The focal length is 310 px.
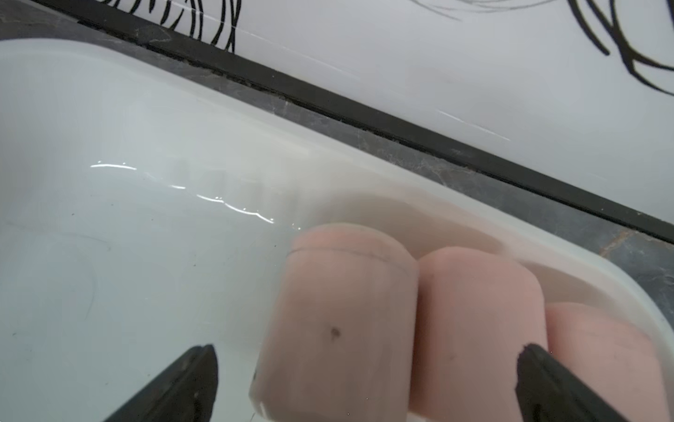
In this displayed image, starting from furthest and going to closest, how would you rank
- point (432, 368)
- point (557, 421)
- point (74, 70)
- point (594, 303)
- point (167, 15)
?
point (167, 15), point (594, 303), point (74, 70), point (432, 368), point (557, 421)

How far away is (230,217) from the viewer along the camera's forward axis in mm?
191

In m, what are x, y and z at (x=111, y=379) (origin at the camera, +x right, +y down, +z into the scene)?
(-0.102, 0.071, 0.161)

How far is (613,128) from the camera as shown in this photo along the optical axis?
0.773 feet

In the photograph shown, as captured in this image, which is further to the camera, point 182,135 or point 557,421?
point 182,135

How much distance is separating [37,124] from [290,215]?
121 millimetres

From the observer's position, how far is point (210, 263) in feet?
0.60

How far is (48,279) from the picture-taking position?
0.553ft

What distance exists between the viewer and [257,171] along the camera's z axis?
168mm

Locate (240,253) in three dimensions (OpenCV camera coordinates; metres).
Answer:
(-0.054, 0.022, 0.188)

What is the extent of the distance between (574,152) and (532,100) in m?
0.07

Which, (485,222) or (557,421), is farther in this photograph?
(485,222)

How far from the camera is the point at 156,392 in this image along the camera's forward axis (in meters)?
0.08

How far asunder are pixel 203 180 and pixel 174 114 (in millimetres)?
40

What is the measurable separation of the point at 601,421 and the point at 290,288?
0.09 m

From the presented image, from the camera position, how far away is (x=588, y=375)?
124mm

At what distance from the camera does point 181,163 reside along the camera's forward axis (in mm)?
178

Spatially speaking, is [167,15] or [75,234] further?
[167,15]

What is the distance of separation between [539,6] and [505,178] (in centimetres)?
13.9

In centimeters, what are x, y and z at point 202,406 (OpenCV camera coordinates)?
(-3.7, 5.0, 9.6)

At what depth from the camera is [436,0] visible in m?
0.20

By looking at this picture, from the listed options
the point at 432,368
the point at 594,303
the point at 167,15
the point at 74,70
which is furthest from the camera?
the point at 167,15

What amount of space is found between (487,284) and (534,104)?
0.18 metres
